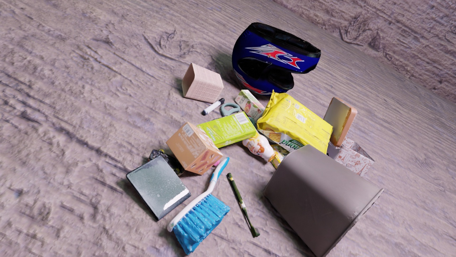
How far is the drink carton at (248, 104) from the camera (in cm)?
114.9
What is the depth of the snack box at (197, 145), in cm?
80.8
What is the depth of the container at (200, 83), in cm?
107.7
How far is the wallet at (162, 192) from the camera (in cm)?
71.4
